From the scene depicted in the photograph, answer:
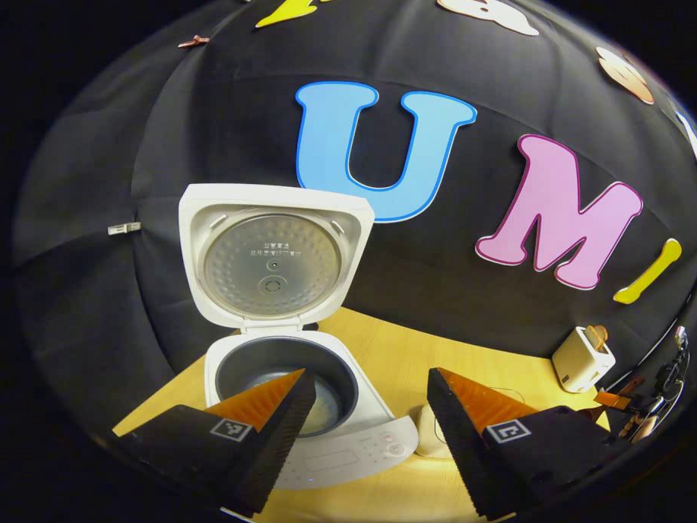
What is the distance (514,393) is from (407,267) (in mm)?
502

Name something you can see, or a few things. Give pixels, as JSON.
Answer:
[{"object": "white rice cooker", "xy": [290, 366]}]

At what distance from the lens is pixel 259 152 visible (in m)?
0.475

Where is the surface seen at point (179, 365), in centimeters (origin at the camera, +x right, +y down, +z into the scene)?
(-64.4, 42.7, 66.8)

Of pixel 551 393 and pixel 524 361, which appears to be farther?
pixel 524 361

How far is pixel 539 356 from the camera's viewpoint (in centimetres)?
57.2

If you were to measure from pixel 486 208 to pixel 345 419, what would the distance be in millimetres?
461

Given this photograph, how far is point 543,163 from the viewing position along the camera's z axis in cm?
29.6

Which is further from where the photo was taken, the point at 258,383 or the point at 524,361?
the point at 524,361

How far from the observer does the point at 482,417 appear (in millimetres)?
71

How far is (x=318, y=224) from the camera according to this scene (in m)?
0.304

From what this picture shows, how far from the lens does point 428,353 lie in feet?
1.977

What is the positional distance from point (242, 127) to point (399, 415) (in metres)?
0.800

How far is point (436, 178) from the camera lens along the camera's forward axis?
40.0cm

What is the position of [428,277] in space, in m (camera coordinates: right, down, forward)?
(0.185, 0.043, 0.543)

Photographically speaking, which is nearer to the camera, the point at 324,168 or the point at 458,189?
the point at 458,189

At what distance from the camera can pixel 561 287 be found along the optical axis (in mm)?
413

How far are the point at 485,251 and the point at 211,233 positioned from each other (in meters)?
0.483
